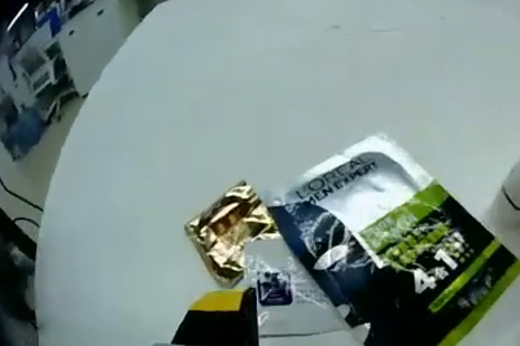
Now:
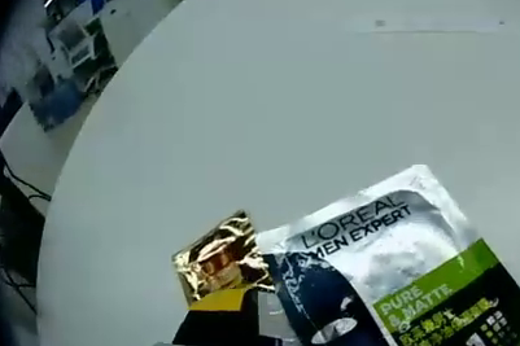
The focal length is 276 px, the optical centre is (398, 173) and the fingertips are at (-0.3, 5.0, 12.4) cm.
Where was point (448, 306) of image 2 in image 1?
[416, 230]
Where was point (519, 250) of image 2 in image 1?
[466, 188]
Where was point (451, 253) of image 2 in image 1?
[413, 192]
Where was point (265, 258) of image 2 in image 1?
[268, 210]
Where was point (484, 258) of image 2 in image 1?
[439, 194]
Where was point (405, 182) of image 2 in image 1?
[371, 145]
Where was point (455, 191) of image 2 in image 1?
[410, 148]
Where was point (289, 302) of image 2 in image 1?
[292, 240]
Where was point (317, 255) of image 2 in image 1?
[310, 203]
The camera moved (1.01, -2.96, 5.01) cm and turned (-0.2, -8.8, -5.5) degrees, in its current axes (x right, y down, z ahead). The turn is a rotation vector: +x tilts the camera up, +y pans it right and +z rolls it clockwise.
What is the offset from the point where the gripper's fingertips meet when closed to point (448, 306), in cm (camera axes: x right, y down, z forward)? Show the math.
Same point in image 1: (416, 230)
Lens distortion: too large to triangulate
Depth by eye ≈ 13.1 cm
Right of the camera ≈ 2.6 cm
Down from the camera ≈ 7.0 cm
Offset = (right, down, depth) - fingertips = (2.6, 7.0, 13.1) - (-0.3, 5.0, 12.4) = (2.9, 2.0, 0.7) cm
Between the fingers? no
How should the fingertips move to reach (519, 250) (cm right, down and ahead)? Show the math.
Same point in image 1: (466, 188)
Lens distortion: too large to triangulate
Depth by eye ≈ 15.5 cm
Right of the camera ≈ 7.5 cm
Down from the camera ≈ 4.8 cm
Offset = (right, down, depth) - fingertips = (7.5, 4.8, 15.5) - (-0.3, 5.0, 12.4) = (7.8, -0.2, 3.1) cm
Between the fingers? no
